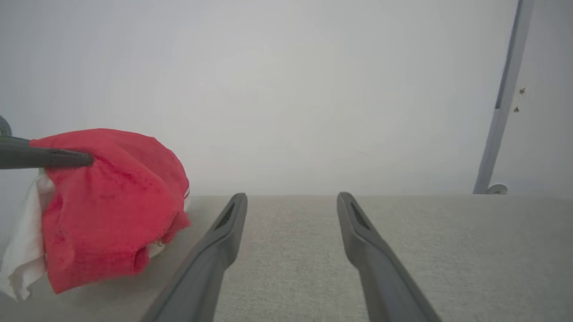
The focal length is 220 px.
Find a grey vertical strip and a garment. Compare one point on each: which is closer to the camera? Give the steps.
Grey vertical strip: at (510, 65), depth: about 40.5 cm
Garment: at (114, 211), depth: about 19.4 cm
Comparison: 19.4 < 40.5
Answer: garment
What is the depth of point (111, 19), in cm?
43.9
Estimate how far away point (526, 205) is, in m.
0.298
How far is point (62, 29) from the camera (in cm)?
46.1
